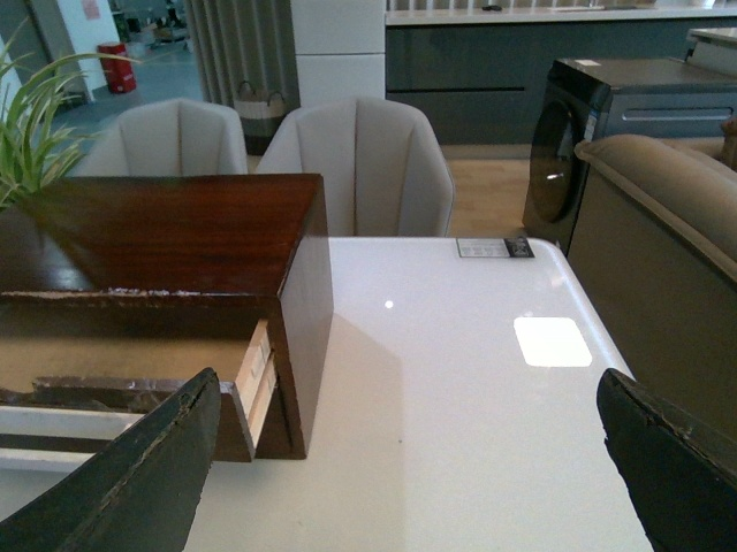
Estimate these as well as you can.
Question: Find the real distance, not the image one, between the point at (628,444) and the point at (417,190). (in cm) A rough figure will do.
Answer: 109

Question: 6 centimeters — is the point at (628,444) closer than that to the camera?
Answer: no

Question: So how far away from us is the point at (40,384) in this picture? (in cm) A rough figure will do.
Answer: 30

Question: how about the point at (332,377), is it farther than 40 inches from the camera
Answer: no

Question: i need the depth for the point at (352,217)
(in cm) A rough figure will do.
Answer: 128

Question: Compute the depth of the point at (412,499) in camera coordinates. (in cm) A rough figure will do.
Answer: 44

